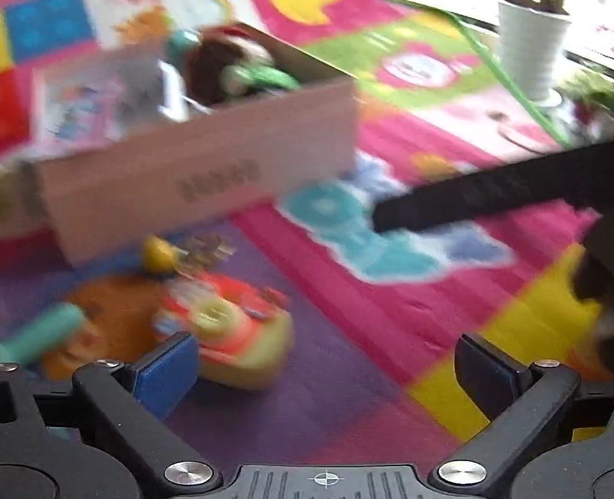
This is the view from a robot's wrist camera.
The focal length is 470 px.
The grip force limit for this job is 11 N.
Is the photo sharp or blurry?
Much of the scene is blurry, while the gripper at the bottom edge looks sharper.
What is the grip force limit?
11 N
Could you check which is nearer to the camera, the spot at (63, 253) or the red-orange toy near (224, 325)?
Closer: the red-orange toy near (224, 325)
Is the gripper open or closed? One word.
Open
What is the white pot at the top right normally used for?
It is normally used for holding a plant.
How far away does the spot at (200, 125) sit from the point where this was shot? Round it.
24cm or so.
